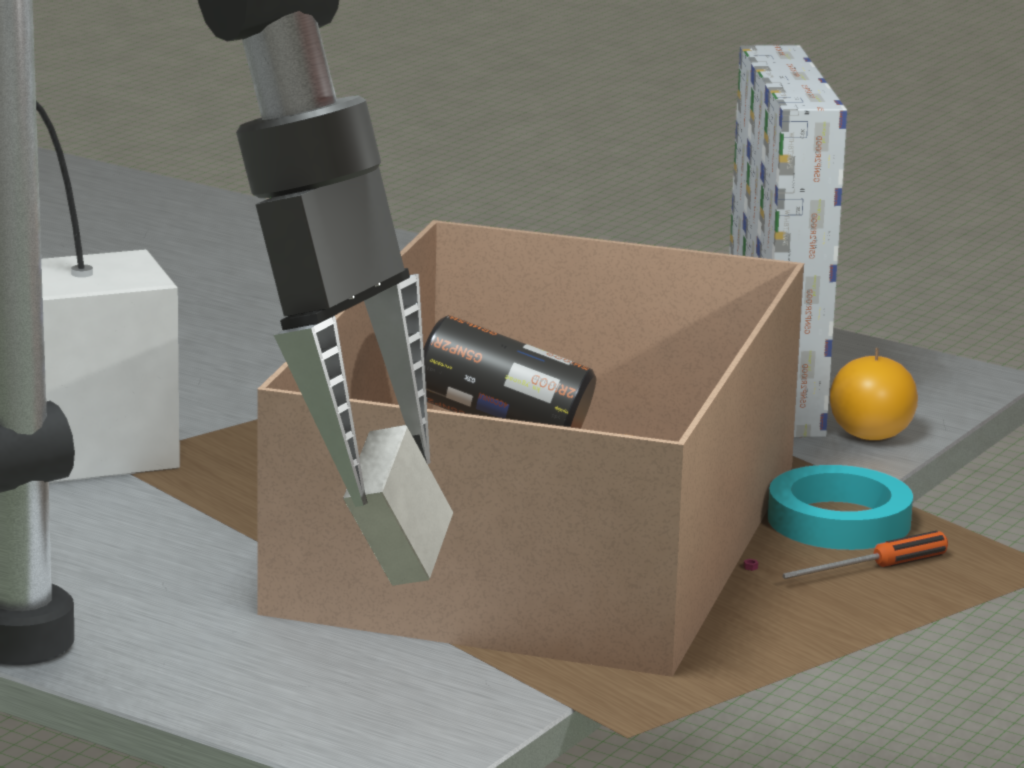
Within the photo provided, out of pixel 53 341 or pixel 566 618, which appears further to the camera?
pixel 53 341

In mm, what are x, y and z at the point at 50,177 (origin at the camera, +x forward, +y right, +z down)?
(3272, -457, -204)

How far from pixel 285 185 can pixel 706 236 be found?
12.189 ft

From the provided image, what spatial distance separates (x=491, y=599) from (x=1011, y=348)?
2.829 m

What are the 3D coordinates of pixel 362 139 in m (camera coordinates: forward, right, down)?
(1.776, -0.080, -0.131)

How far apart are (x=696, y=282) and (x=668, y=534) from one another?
40.5 cm

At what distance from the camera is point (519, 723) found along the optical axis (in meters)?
2.178

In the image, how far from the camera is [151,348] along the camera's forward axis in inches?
99.54

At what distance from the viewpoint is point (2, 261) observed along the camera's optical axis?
2153 mm

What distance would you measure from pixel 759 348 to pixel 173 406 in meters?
0.465

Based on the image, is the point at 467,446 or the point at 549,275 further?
the point at 549,275

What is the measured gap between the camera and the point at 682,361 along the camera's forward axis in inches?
102.40

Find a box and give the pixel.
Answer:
[792,198]

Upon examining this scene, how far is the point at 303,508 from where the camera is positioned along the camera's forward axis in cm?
228.6

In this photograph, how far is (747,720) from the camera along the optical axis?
3.792 m

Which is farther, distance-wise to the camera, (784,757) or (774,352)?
(784,757)

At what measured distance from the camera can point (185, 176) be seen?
5.687 metres

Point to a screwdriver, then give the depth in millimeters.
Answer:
[891,553], 2423 millimeters

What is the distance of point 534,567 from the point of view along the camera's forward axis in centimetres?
225.1
